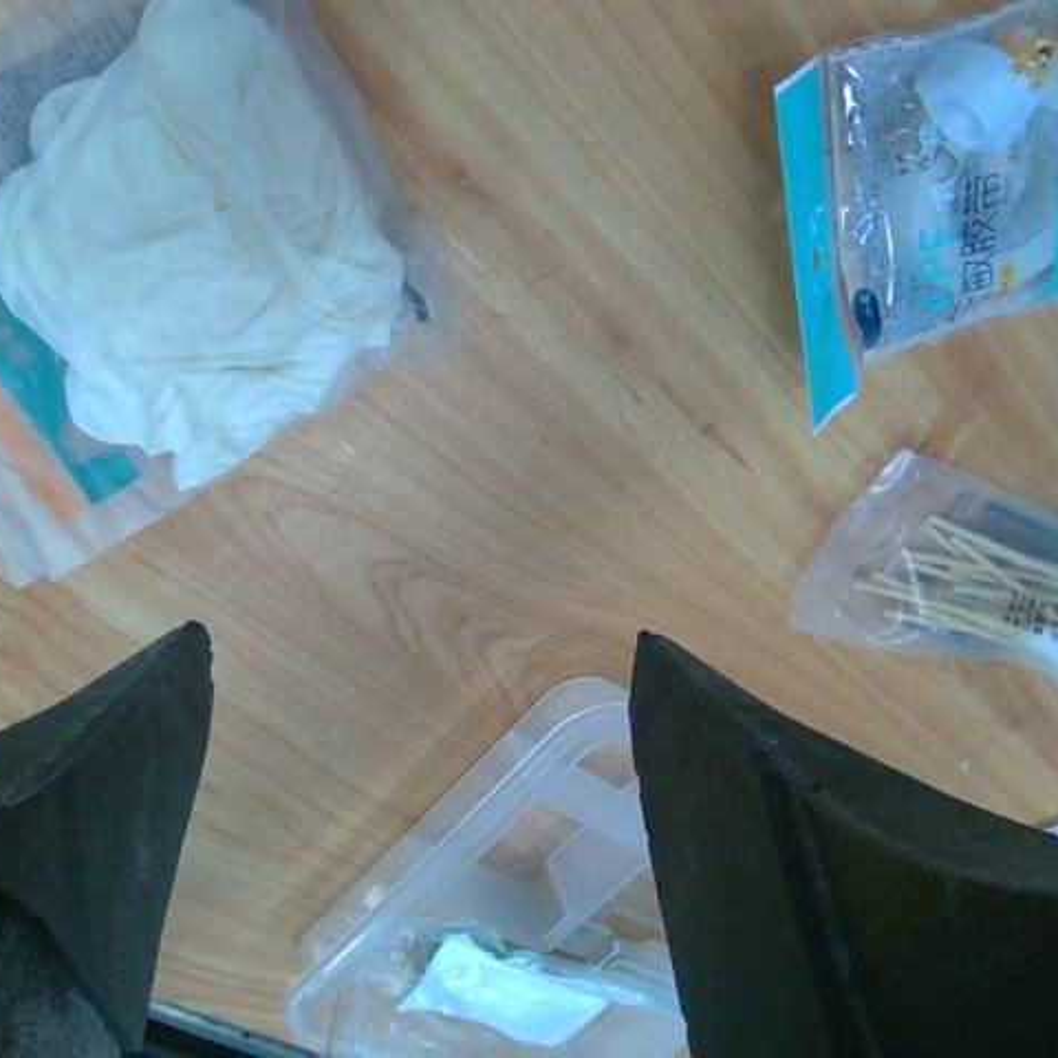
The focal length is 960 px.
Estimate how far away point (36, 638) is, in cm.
23.3
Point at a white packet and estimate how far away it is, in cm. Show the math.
Position in the image: (955, 574)
Endpoints: (967, 656), (1023, 498)
Size in pixels = √((1023 − 967)² + (656 − 498)²) = 168 px
Physical size ≈ 5.0 cm
Depth = focal length × physical size ÷ size in pixels = 960 × 5.0 ÷ 168 = 28.6 cm
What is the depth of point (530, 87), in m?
0.192
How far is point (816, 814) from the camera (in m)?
0.081
